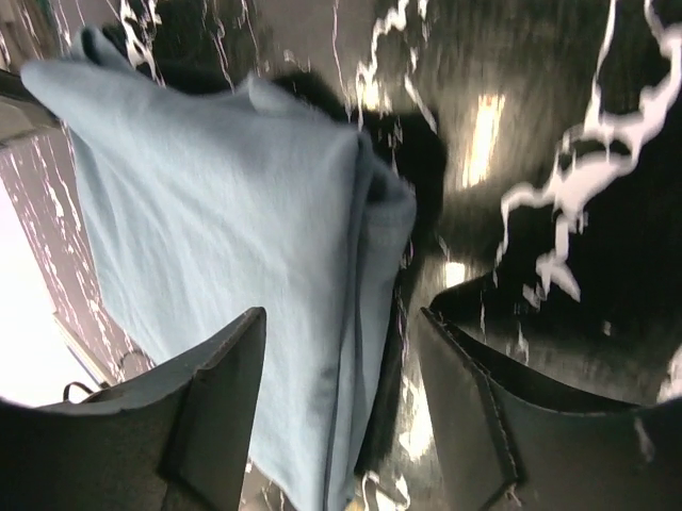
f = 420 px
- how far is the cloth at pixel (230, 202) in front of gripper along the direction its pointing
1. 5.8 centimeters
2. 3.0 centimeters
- 2
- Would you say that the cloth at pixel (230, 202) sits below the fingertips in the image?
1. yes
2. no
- 2
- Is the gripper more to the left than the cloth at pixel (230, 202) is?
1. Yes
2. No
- 2
